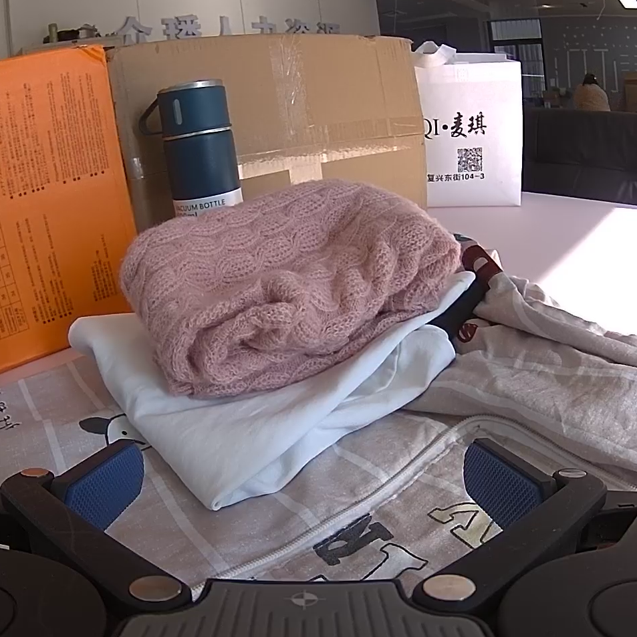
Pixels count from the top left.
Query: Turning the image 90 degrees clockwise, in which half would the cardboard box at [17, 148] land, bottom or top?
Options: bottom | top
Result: top
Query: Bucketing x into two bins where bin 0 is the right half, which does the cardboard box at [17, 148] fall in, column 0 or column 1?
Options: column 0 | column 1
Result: column 1
